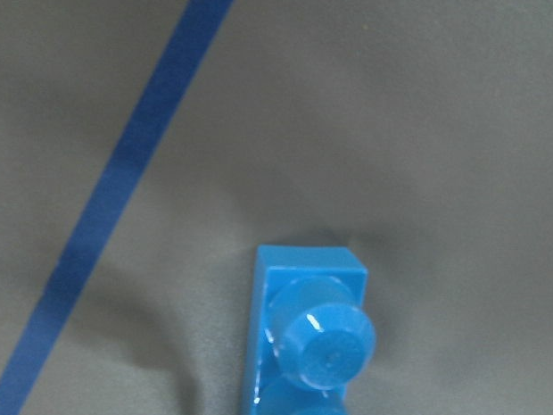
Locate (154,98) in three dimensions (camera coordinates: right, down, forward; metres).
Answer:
(-0.034, -0.030, 0.116)

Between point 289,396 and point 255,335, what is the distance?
20mm

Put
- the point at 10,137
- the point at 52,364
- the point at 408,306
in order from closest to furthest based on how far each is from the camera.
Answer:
the point at 10,137 → the point at 52,364 → the point at 408,306

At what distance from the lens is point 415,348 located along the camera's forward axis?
0.534 ft

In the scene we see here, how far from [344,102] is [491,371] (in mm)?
134

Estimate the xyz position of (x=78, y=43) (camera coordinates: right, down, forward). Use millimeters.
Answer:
(-51, -43, 108)

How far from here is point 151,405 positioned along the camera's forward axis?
14.5 centimetres

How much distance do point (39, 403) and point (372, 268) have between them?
121 mm

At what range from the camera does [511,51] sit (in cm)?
13.4

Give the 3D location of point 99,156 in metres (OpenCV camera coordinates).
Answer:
(-0.050, -0.014, 0.117)

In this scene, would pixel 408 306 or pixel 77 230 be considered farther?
pixel 408 306

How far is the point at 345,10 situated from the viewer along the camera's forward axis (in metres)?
0.120

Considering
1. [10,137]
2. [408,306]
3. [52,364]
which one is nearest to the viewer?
[10,137]

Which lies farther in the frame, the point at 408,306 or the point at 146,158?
the point at 408,306

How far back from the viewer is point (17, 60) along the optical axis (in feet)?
0.347

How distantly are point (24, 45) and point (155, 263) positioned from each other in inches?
2.72

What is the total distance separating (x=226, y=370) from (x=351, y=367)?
0.179 ft

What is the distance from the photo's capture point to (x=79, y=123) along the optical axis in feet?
0.372

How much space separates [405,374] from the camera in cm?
16.6

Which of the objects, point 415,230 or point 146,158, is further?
point 415,230

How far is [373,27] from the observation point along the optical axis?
12.3 centimetres

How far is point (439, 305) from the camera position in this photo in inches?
6.26

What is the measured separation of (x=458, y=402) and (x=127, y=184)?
0.530 feet
